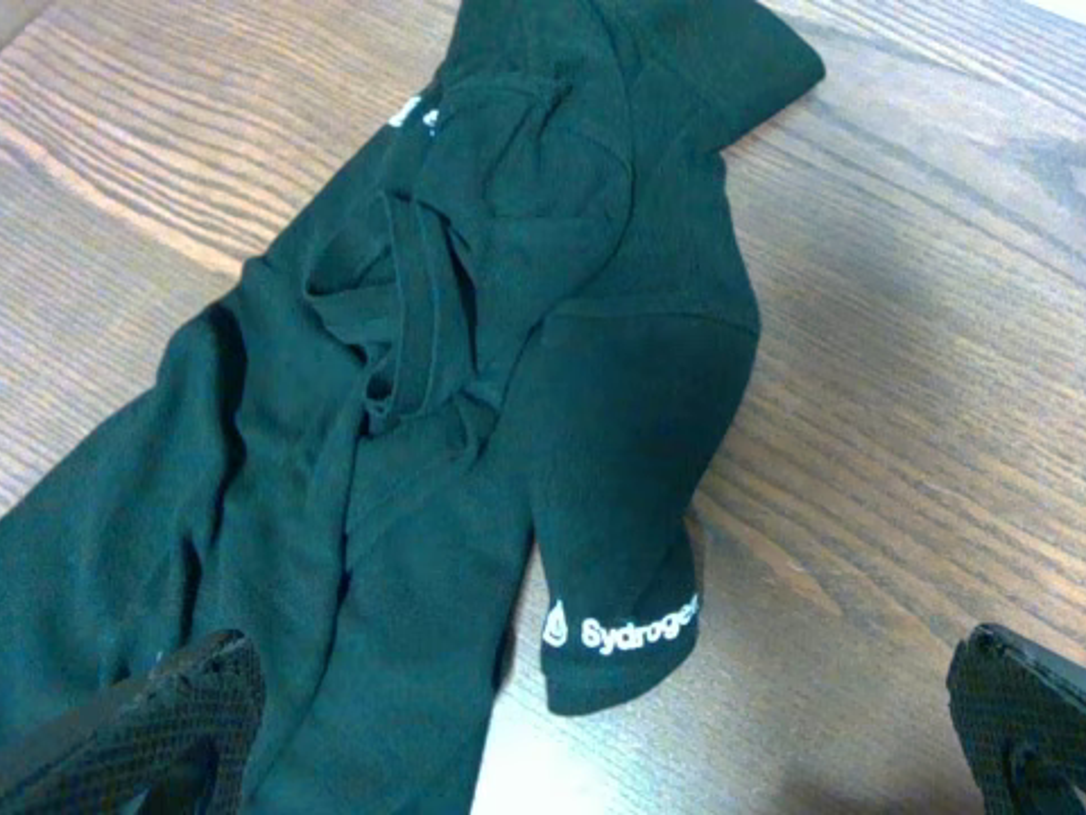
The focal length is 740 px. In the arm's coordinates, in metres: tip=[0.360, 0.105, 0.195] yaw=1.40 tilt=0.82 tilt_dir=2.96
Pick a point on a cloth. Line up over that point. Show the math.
Cloth: at (451, 388)
Where the gripper would land: (597, 678)
Error right in the image ≈ -0.061 m
Error up in the image ≈ 0.109 m
Image right, in the arm's axes = (cos(yaw), sin(yaw)) = (cos(1.40), sin(1.40)) = (0.170, 0.985)
Image up, in the arm's axes = (-sin(yaw), cos(yaw)) = (-0.985, 0.170)
Move = error right × image right + error up × image up = -0.061 × (0.170, 0.985) + 0.109 × (-0.985, 0.170) = (-0.118, -0.042) m
Target = tip + move = (0.360, 0.105) + (-0.118, -0.042) = (0.242, 0.063) m
Length of the move = √((-0.118)² + (-0.042)²) = 0.125 m
Lined up to begin with (within 0.02 m)? 0.125 ≥ 0.02, so no
